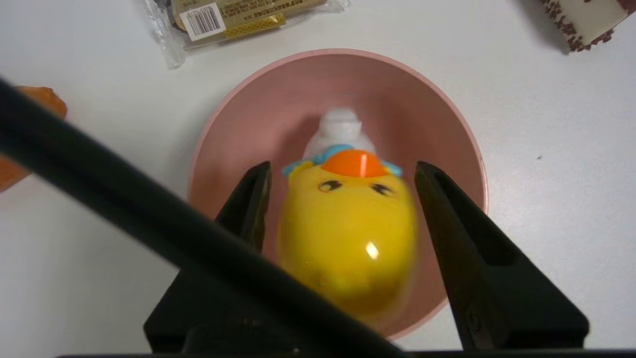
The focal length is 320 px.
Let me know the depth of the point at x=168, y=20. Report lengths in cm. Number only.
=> 24.1
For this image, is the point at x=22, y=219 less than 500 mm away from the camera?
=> yes
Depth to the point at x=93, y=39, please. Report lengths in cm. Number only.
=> 24.3
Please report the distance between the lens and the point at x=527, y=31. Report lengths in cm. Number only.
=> 23.3
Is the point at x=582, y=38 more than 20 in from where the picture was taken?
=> no
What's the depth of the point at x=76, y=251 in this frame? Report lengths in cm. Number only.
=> 23.7
